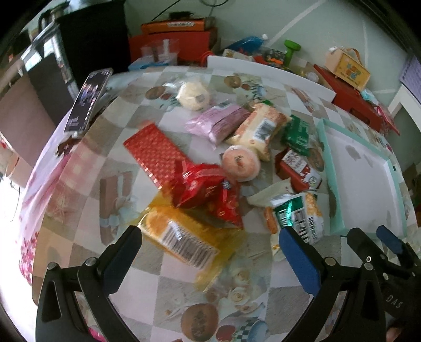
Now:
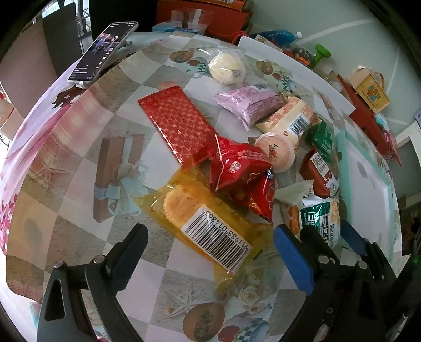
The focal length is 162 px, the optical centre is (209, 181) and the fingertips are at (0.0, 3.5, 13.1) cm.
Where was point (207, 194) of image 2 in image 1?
[176, 210]
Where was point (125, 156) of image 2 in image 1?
[119, 191]
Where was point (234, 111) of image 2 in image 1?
[201, 134]
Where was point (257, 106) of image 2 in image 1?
[220, 125]
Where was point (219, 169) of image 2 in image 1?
[183, 189]
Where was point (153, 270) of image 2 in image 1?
[150, 278]
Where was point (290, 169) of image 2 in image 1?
[264, 173]
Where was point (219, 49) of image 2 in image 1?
[184, 78]
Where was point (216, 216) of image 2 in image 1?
[182, 227]
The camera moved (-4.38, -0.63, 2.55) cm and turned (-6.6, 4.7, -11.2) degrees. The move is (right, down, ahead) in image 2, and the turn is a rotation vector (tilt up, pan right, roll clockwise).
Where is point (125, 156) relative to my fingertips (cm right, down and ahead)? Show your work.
Same point in image 1: (119, 191)
Lens distortion: too large to triangulate
Depth by eye ≈ 15.3 cm
Right of the camera ≈ -8.9 cm
Down from the camera ≈ -2.6 cm
From the fingertips = (right, down, depth) - fingertips = (-8.9, -2.6, 15.3) - (0.0, 3.5, 13.1) = (-8.9, -6.1, 2.2) cm
Between the fingers? no
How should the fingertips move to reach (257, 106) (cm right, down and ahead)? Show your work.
Same point in image 1: (220, 125)
Lens distortion: too large to triangulate
Depth by eye ≈ 17.8 cm
Right of the camera ≈ 5.9 cm
Down from the camera ≈ -9.1 cm
From the fingertips = (right, down, depth) - fingertips = (5.9, -9.1, 17.8) - (0.0, 3.5, 13.1) = (5.9, -12.6, 4.7) cm
Between the fingers? no
